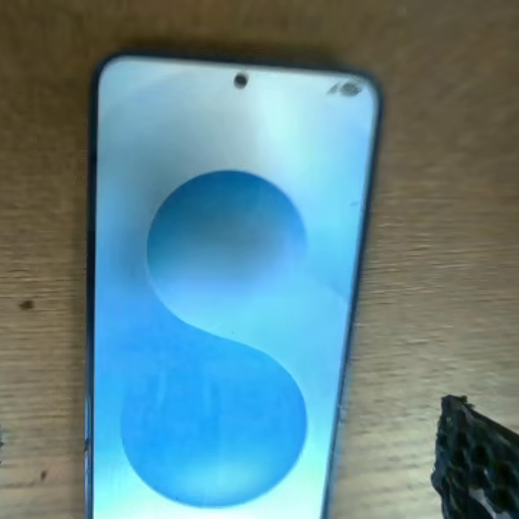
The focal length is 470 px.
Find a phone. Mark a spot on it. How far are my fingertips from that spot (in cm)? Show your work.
Where the fingertips would meet: at (218, 426), depth ≈ 9.5 cm
Phone: at (232, 143), depth ≈ 12.2 cm
Ahead = object depth - fingertip depth = 12.2 - 9.5 = 2.7 cm
Right of the fingertips ≈ 0.4 cm
Down from the fingertips ≈ -6.4 cm
Total distance = √(ahead² + right² + down²) = √(2.7² + 0.4² + (-6.4)²) = 7.0 cm
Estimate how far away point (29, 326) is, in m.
0.138
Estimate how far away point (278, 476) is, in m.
0.144
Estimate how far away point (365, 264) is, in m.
0.141
